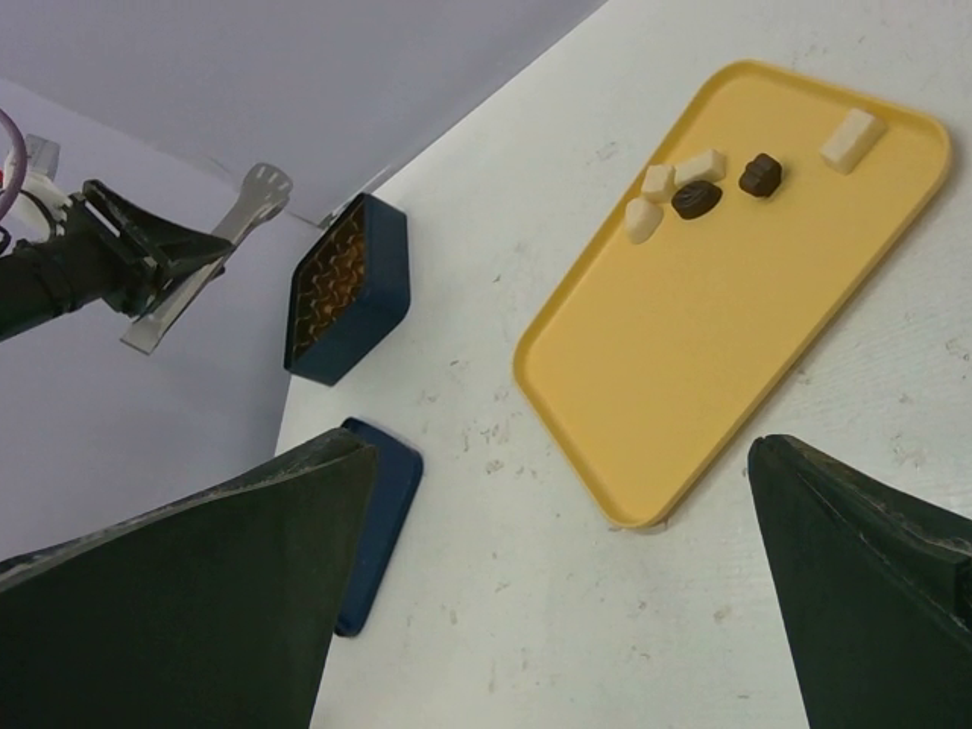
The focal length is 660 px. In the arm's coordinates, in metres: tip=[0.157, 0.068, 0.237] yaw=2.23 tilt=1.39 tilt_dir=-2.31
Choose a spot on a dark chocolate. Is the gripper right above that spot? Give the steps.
Dark chocolate: pixel (694, 201)
Going straight down, the gripper lands at: (912, 565)
Gap right in the image ≈ -0.089 m
Gap up in the image ≈ 0.259 m
Image right, in the arm's axes = (cos(yaw), sin(yaw)) = (cos(2.23), sin(2.23)) = (-0.612, 0.790)
Image up, in the arm's axes = (-sin(yaw), cos(yaw)) = (-0.790, -0.612)
Move = gap right · image right + gap up · image up = -0.089 · (-0.612, 0.790) + 0.259 · (-0.790, -0.612) = (-0.150, -0.229) m
Goal = tip + move = (0.157, 0.068) + (-0.150, -0.229) = (0.007, -0.161) m
Length of the move = √((-0.150)² + (-0.229)²) = 0.274 m
Lined up (within 0.02 m)? 0.274 ≥ 0.02, so no
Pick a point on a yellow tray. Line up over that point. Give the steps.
Yellow tray: pixel (681, 319)
Going straight down, the gripper lands at: (912, 565)
Gap right in the image ≈ -0.117 m
Gap up in the image ≈ 0.178 m
Image right, in the arm's axes = (cos(yaw), sin(yaw)) = (cos(2.23), sin(2.23)) = (-0.612, 0.790)
Image up, in the arm's axes = (-sin(yaw), cos(yaw)) = (-0.790, -0.612)
Move = gap right · image right + gap up · image up = -0.117 · (-0.612, 0.790) + 0.178 · (-0.790, -0.612) = (-0.069, -0.201) m
Goal = tip + move = (0.157, 0.068) + (-0.069, -0.201) = (0.088, -0.133) m
Length of the move = √((-0.069)² + (-0.201)²) = 0.213 m
Lined up before the move (within 0.02 m)? 0.213 ≥ 0.02, so no
